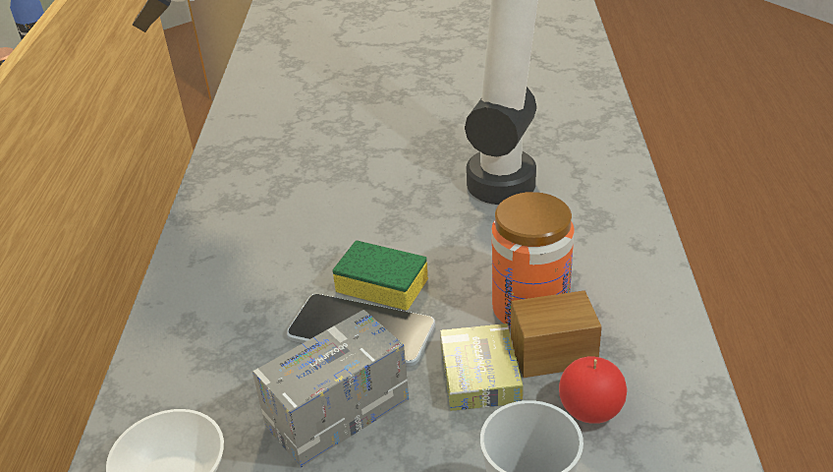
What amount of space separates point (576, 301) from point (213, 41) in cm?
141.4

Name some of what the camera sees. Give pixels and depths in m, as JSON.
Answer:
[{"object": "jar", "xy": [530, 250], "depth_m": 0.880}]

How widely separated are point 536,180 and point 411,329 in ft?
1.071

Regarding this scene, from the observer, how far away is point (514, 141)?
1073mm

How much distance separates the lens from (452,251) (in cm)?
106.8

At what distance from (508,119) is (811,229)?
5.780 ft

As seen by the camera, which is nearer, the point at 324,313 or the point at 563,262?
the point at 563,262

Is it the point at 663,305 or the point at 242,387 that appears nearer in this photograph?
the point at 242,387

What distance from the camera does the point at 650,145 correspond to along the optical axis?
289.5 cm

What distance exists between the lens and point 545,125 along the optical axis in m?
1.284

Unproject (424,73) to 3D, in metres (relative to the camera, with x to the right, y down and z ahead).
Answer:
(0.013, -0.261, 1.433)

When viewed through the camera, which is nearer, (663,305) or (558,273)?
(558,273)

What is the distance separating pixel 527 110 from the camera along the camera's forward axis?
1.094 metres

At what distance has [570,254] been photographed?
35.68 inches

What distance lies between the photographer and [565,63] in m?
1.431

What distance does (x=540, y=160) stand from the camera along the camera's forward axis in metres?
1.212

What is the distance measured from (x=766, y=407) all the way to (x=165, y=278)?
148.4 centimetres

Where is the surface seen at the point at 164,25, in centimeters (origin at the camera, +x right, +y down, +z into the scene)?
(-108.2, -90.5, 382.8)
